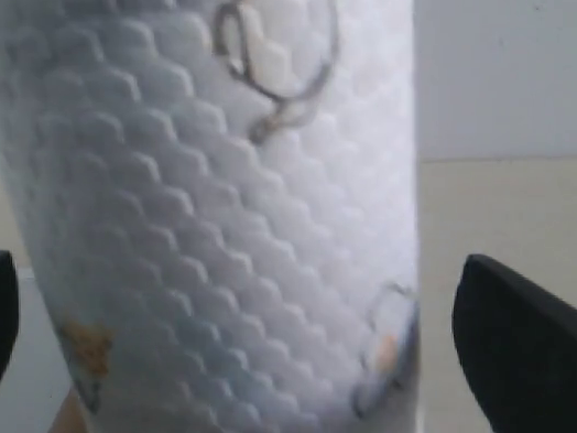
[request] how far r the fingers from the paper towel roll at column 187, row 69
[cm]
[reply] Roughly 6.7 centimetres
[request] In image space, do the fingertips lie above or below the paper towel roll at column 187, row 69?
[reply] Below
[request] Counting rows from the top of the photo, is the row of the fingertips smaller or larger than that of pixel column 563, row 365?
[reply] Smaller
